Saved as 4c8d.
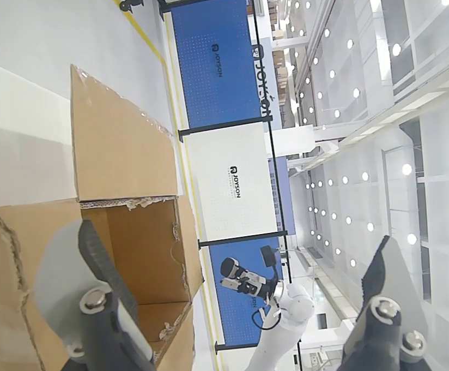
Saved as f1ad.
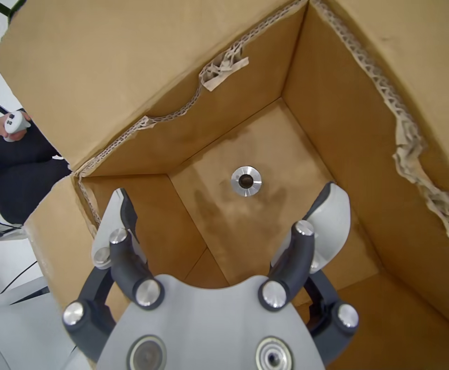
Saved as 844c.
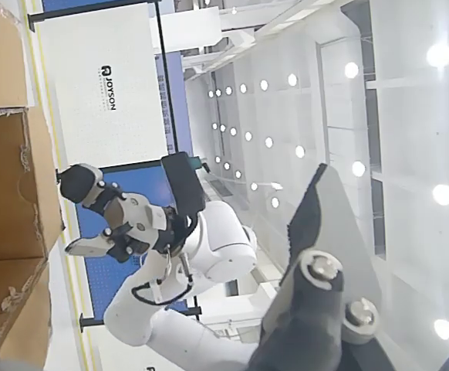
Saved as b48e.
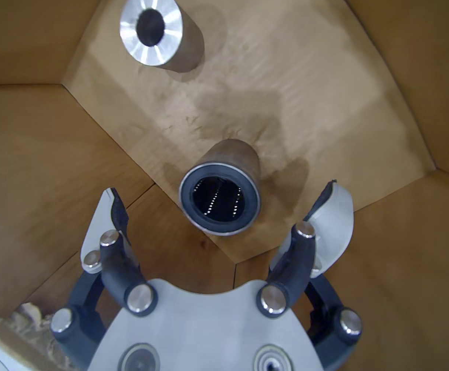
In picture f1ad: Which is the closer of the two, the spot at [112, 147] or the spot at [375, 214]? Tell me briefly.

Should be the spot at [112, 147].

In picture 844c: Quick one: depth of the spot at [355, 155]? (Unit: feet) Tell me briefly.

Depth: 19.2 ft.

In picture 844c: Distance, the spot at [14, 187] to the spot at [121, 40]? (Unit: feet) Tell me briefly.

About 8.2 ft, straight-line.

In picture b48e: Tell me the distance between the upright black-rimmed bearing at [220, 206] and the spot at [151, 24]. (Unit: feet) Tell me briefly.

roughly 0.4 ft

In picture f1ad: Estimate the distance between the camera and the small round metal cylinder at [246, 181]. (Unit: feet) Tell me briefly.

It's 0.7 ft away.

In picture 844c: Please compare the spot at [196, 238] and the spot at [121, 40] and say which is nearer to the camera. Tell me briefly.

The closer one is the spot at [196, 238].

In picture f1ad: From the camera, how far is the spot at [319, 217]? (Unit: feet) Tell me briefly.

That's 0.3 ft.

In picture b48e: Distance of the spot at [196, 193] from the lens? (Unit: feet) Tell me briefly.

0.4 ft or so.

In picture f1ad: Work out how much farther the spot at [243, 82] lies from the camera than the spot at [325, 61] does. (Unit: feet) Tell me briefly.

About 0.1 ft.

